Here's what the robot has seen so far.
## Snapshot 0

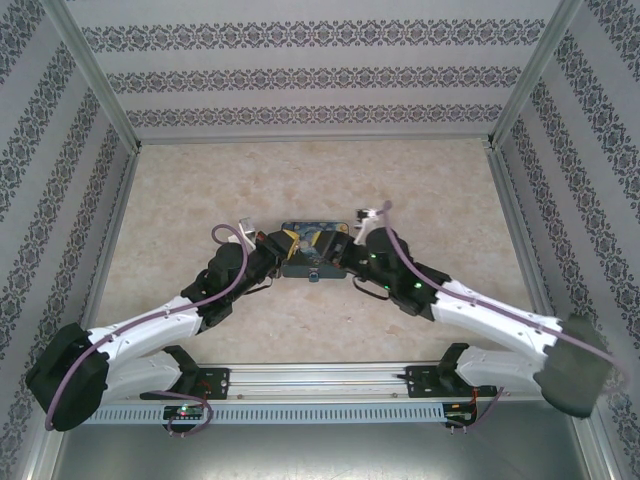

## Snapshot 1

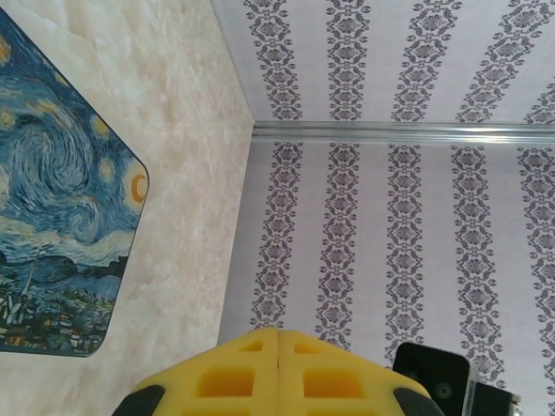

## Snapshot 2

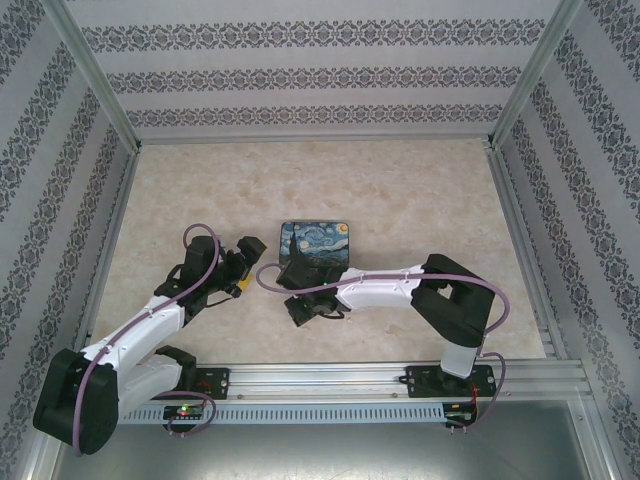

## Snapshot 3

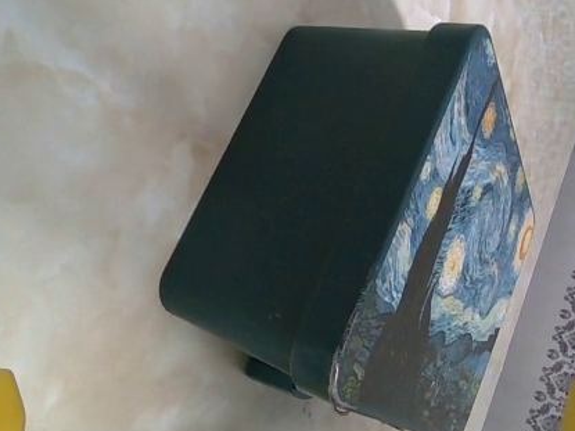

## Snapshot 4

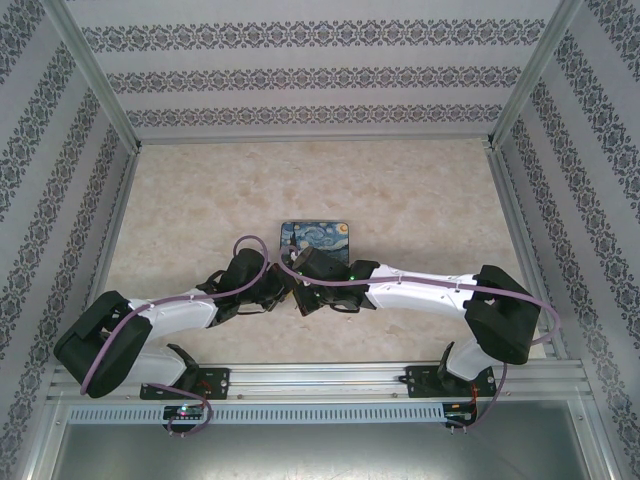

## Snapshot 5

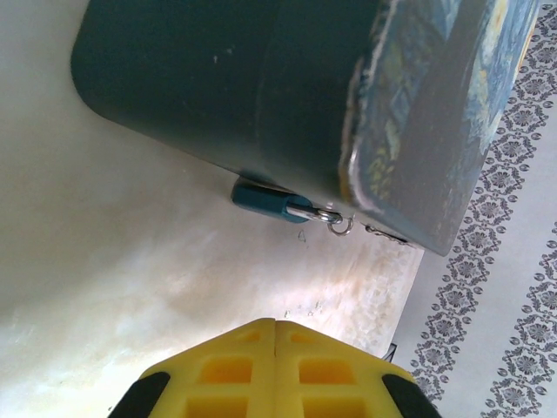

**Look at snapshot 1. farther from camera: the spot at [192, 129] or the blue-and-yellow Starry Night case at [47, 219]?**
The spot at [192, 129]

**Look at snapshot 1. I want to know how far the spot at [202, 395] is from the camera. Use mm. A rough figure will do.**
~69mm

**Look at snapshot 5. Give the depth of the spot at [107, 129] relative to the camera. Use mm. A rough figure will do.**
~91mm

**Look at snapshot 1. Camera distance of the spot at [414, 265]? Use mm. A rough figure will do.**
~741mm

